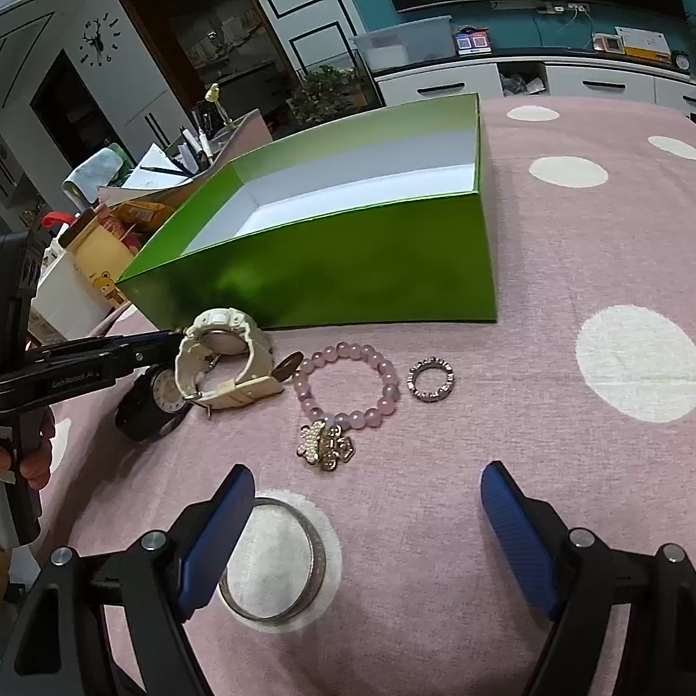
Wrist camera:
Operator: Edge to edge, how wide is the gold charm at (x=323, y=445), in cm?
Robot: 2.5 cm
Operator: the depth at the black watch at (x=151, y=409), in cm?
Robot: 19.4 cm
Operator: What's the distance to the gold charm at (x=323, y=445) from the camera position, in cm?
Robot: 15.4 cm
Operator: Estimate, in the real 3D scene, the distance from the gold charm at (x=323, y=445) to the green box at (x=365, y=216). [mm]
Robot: 101 mm
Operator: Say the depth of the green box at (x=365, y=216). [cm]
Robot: 13.9 cm
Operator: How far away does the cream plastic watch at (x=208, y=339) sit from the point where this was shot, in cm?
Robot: 20.7 cm
